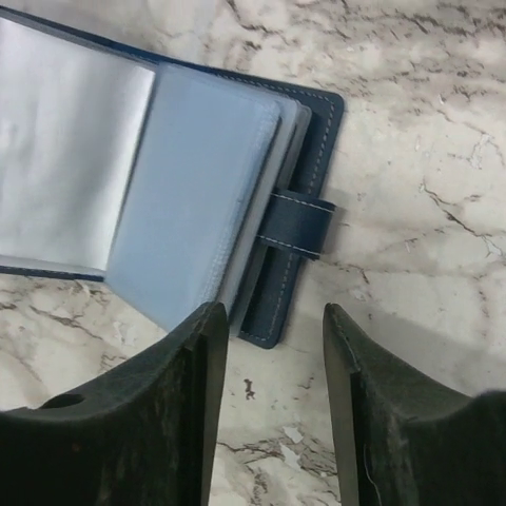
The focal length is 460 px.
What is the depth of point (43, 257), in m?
0.196
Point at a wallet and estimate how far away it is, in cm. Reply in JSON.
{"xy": [127, 163], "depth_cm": 18.9}
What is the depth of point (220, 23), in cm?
18.4
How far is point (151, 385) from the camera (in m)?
0.080
